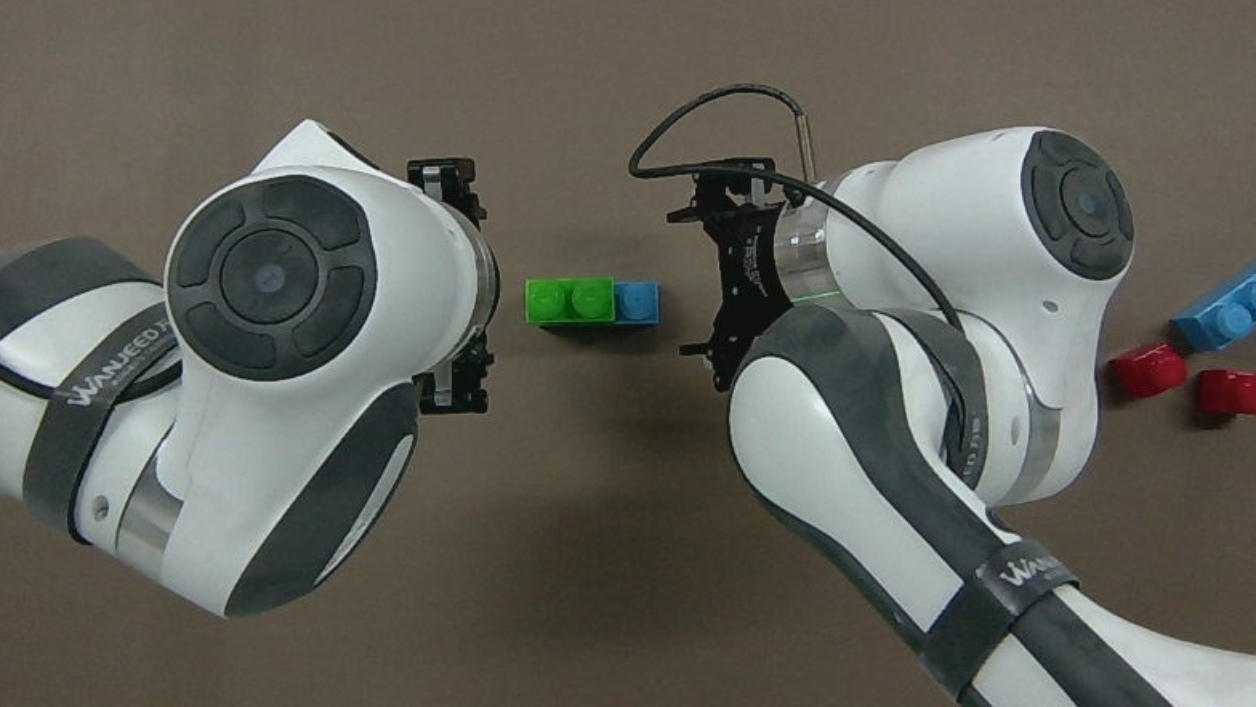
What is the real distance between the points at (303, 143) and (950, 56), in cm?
55.0
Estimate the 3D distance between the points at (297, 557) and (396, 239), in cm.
12.4
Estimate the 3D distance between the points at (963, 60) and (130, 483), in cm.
69.1
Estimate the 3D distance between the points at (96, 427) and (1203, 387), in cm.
75.9
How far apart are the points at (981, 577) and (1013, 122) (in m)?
0.55
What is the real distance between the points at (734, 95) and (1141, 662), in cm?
57.2
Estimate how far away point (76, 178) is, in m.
0.85
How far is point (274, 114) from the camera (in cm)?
87.3
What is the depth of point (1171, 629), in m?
0.82
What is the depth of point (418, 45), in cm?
87.9
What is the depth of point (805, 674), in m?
0.82
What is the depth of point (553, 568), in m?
0.83
